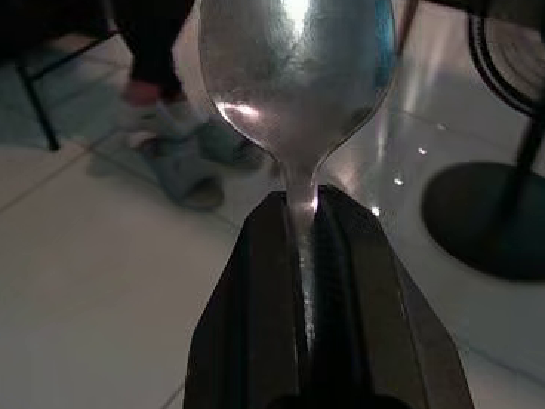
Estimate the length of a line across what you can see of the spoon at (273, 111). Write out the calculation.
Actual size ≈ 3.1 cm
Edge pixels: (218, 111), (372, 111)
Size in the image = 372 - 218 = 154 px
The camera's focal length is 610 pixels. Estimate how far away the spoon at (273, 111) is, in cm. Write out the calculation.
Depth = focal length * actual size / size in the image = 610 * 3.1 / 154 = 12.3 cm
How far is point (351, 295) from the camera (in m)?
0.07
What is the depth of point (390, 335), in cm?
7.0
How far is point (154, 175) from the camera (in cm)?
129.4
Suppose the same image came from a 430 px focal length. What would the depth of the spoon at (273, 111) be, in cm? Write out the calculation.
Depth = focal length * actual size / size in the image = 430 * 3.1 / 154 = 8.7 cm
